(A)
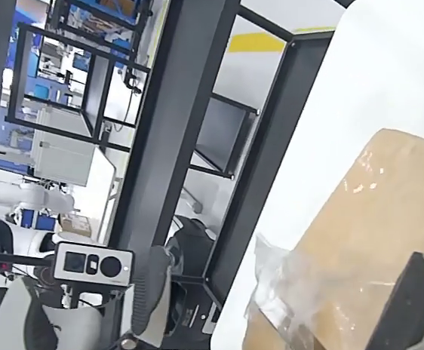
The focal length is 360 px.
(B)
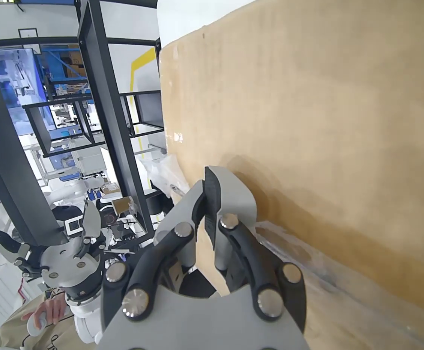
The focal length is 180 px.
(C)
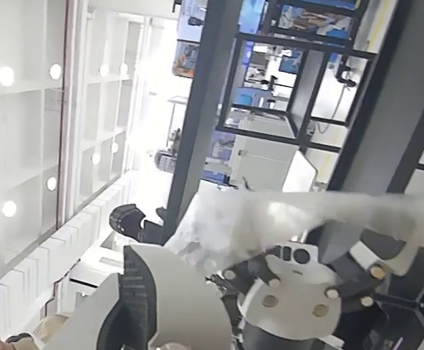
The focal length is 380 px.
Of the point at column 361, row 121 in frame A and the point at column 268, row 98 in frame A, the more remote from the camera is the point at column 268, row 98 in frame A.
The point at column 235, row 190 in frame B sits 10.0 centimeters from the camera.
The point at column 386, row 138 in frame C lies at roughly 76.1 centimeters from the camera.
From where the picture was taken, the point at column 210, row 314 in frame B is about 5.9 centimeters away.
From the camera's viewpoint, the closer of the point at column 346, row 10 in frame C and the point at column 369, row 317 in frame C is the point at column 369, row 317 in frame C.
